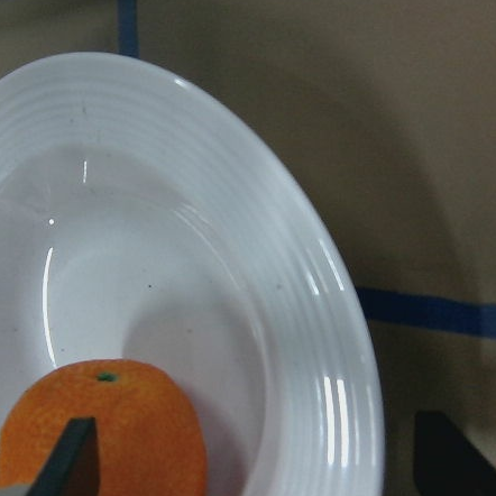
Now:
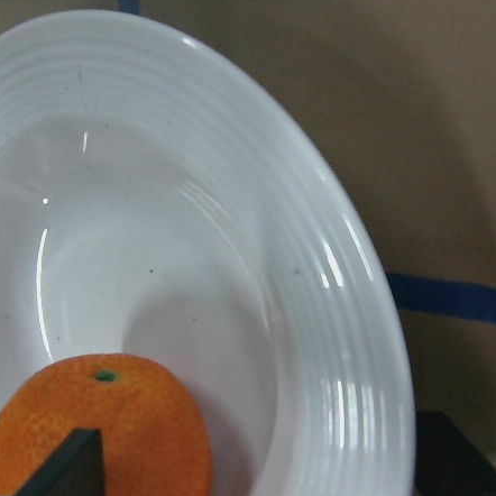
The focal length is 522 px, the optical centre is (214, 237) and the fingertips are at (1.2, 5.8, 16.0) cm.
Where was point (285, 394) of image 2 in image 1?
[272, 398]
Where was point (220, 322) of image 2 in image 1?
[213, 333]
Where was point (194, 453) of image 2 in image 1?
[187, 447]
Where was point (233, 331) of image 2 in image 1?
[225, 341]
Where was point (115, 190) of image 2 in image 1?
[115, 211]
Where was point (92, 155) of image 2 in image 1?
[94, 180]
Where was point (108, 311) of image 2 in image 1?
[109, 322]
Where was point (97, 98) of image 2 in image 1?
[99, 130]
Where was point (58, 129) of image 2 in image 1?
[63, 157]
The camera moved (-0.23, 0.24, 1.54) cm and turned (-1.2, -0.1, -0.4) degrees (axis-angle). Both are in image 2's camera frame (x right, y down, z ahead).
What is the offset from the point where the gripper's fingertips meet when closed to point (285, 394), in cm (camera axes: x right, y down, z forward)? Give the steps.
Match in image 1: (272, 398)
Lens distortion: small
Without the rotation = (272, 398) rotated by (1.2, 0.1, 0.4) degrees = (271, 387)
Disparity in x = 271 − 285 = -14 px
Pixels from centre = 271 − 214 = 57 px
Depth = (focal length × move right − pixels from centre × move ahead) ÷ disparity = (522 × (-0.23) − 57 × 1.54) ÷ (-14) = (-120.06 − 87.78) ÷ (-14) = -207.84 ÷ (-14) = 14.8 cm
Right of the camera = (x − centre x) × depth ÷ focal length = (285 − 214) × 14.8 ÷ 522 = 2.0 cm
Down from the camera = (y − centre y) × depth ÷ focal length = (394 − 237) × 14.8 ÷ 522 = 4.5 cm
From the fingertips = (right, down, depth) − fingertips = (2.0, 4.5, 14.8) − (1.2, 5.8, 16.0) = (0.8, -1.3, -1.2) cm
Between the fingers? maybe
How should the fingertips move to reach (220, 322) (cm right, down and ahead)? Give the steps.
Match in image 1: (213, 333)
Lens distortion: small
Without the rotation = (213, 333) rotated by (1.2, 0.1, 0.4) degrees = (213, 322)
Disparity in x = 213 − 220 = -7 px, too small to triangulate
Depth by eye ≈ 17.5 cm
Right of the camera = (x − centre x) × depth ÷ focal length = (220 − 214) × 17.5 ÷ 522 = 0.2 cm
Down from the camera = (y − centre y) × depth ÷ focal length = (322 − 237) × 17.5 ÷ 522 = 2.8 cm
From the fingertips = (right, down, depth) − fingertips = (0.2, 2.8, 17.5) − (1.2, 5.8, 16.0) = (-1.0, -3.0, 1.5) cm
Between the fingers? no
